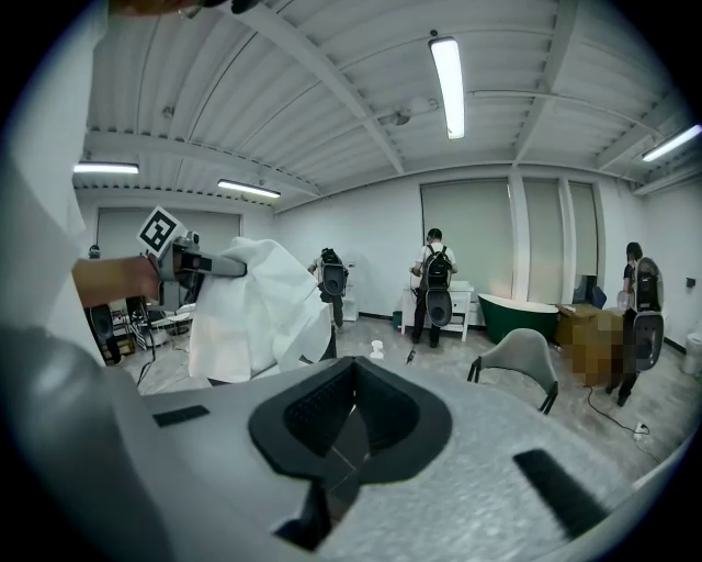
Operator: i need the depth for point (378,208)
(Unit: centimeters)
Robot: Close to 315.9 cm.
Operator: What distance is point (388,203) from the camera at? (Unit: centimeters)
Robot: Close to 305.5 cm.
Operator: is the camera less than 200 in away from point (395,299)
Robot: yes
